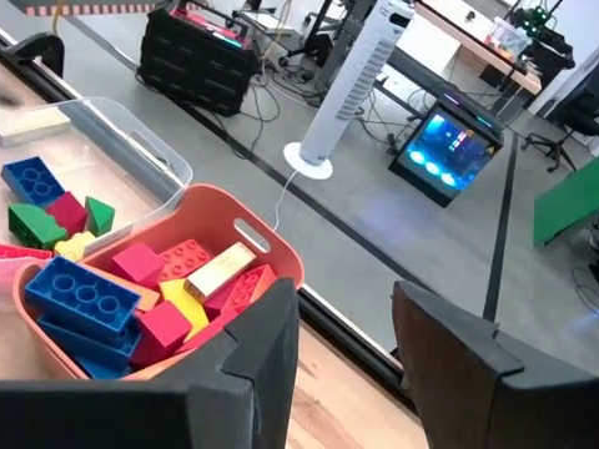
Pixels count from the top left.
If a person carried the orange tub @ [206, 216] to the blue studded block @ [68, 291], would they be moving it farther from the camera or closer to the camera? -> Closer.
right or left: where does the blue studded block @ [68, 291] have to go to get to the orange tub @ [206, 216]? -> Right.
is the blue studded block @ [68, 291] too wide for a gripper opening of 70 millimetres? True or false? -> False.
